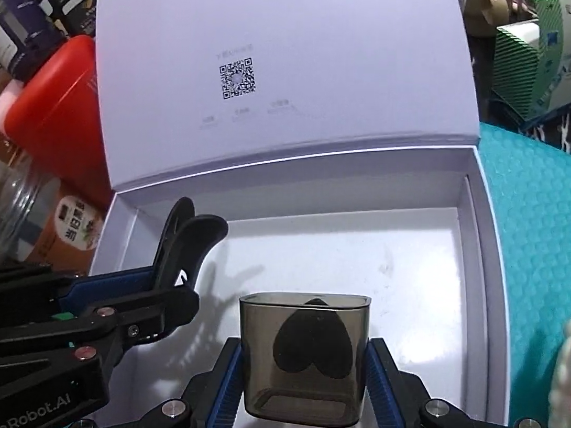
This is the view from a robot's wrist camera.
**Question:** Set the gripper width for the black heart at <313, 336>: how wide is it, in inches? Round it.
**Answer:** 1

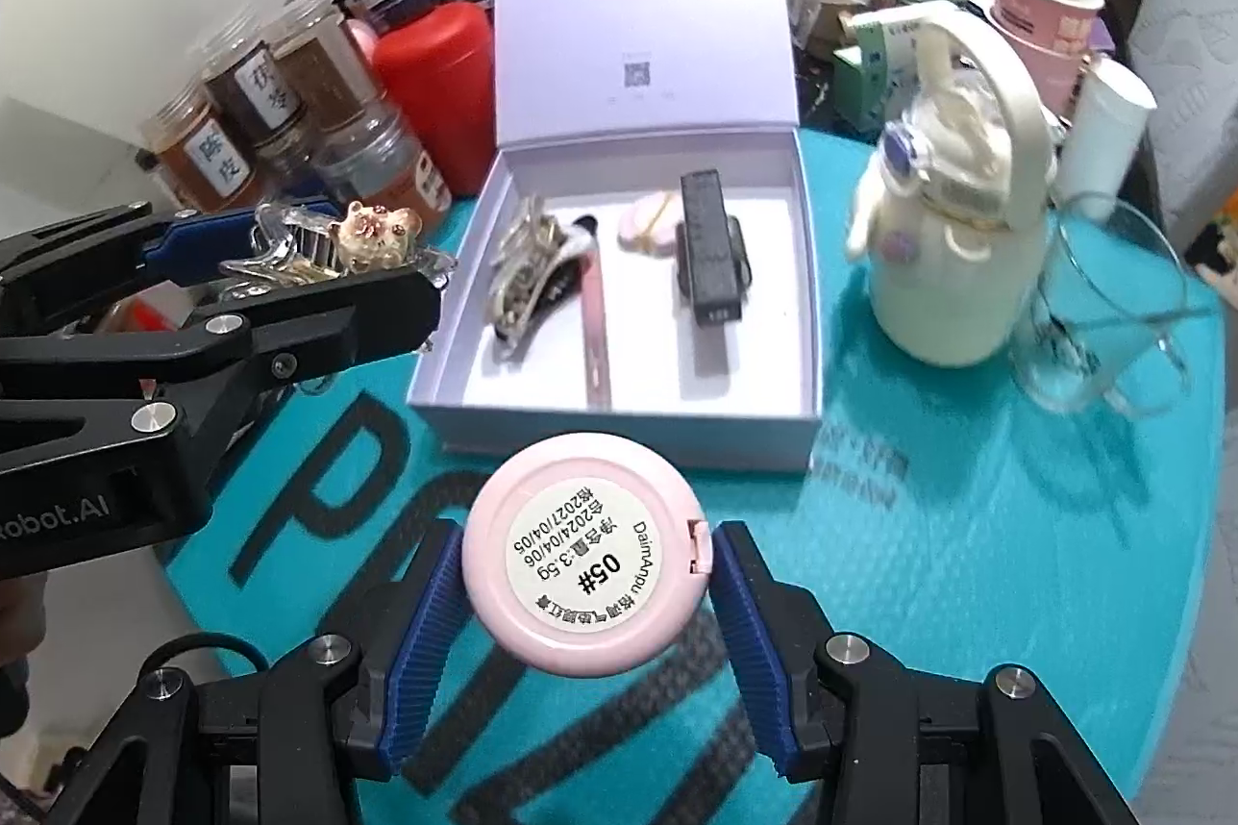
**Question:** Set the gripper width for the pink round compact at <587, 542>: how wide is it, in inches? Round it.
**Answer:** 2

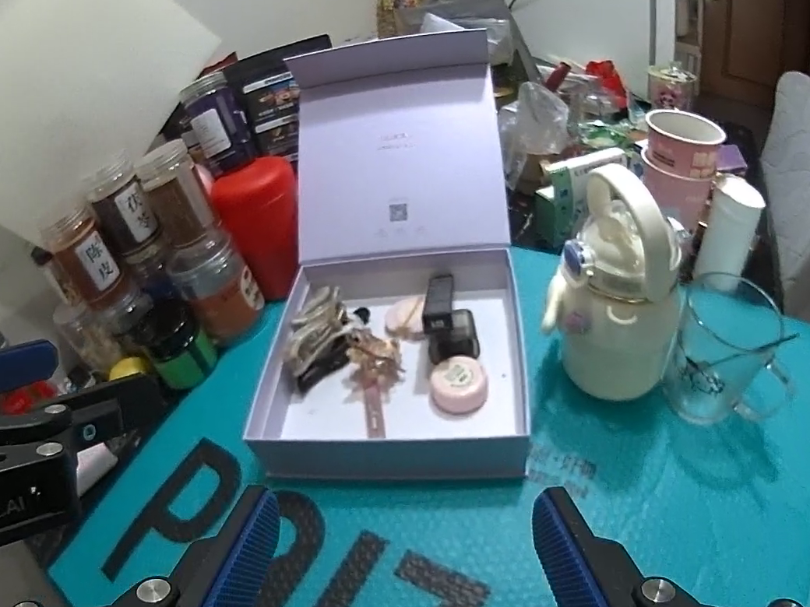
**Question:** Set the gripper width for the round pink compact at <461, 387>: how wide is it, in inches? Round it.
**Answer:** 2

